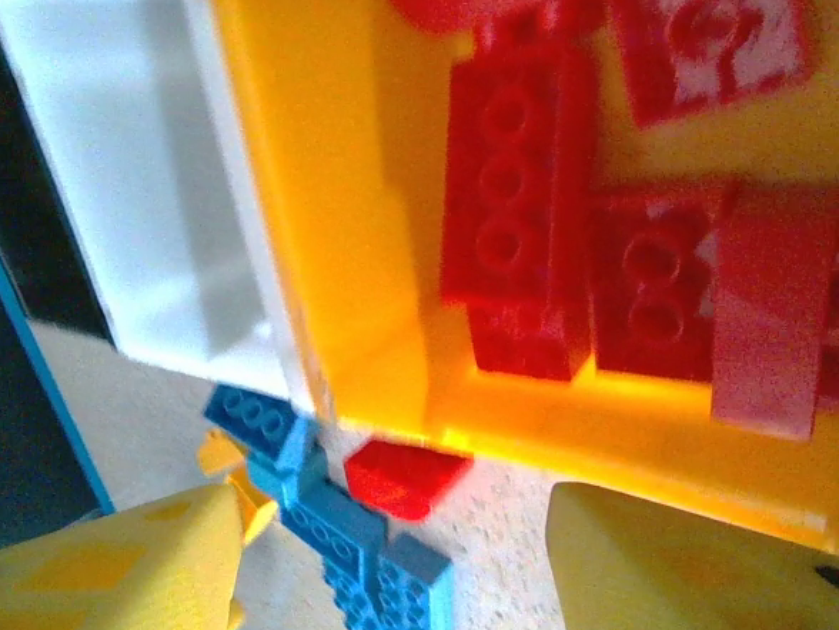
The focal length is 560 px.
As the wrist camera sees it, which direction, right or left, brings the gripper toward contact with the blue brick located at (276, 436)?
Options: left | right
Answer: left
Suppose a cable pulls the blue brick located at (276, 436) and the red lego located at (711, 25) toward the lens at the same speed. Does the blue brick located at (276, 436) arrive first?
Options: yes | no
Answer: no
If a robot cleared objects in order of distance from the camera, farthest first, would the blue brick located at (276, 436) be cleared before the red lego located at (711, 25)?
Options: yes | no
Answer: yes
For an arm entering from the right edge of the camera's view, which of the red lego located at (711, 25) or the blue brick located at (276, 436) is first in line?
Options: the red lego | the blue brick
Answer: the red lego
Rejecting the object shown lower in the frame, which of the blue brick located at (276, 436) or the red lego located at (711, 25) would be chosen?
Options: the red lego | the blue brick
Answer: the red lego
